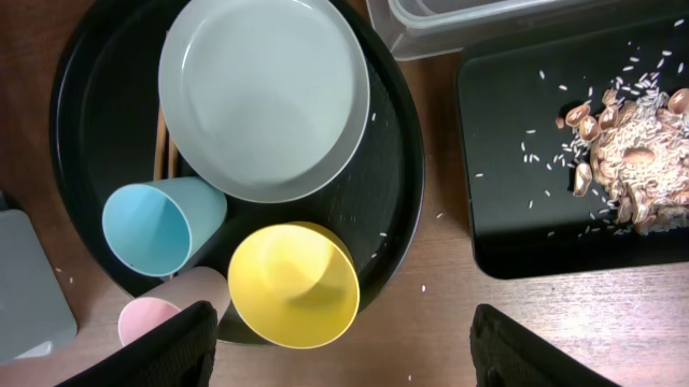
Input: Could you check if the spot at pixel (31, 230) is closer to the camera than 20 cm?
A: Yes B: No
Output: B: No
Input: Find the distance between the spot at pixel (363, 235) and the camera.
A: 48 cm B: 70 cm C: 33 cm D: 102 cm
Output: C: 33 cm
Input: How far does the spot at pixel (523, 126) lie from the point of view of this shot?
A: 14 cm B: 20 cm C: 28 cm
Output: C: 28 cm
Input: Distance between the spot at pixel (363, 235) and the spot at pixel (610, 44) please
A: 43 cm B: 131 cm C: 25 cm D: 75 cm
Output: C: 25 cm
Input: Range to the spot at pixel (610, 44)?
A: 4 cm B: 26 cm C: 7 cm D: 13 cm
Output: B: 26 cm
